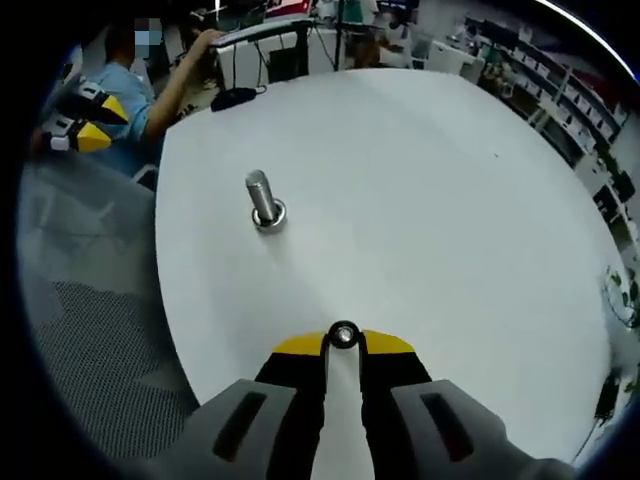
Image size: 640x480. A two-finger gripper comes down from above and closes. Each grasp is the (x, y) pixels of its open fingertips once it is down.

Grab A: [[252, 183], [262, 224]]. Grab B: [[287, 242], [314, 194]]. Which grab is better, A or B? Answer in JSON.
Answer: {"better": "A", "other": "misses"}

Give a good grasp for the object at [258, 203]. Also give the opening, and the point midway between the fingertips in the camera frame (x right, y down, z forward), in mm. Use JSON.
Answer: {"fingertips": [[244, 209], [283, 193]], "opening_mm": 41, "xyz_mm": [-67, -34, 187]}

